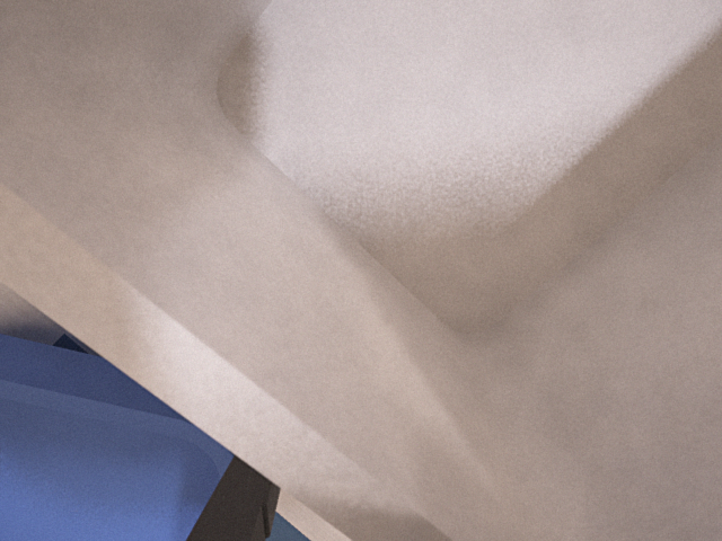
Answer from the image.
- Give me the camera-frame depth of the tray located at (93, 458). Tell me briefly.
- The tray located at (93, 458) sits about 14.1 cm away.
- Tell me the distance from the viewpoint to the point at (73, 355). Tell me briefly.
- Close to 12.9 cm.
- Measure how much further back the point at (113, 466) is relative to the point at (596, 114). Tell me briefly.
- About 3.8 cm further away.
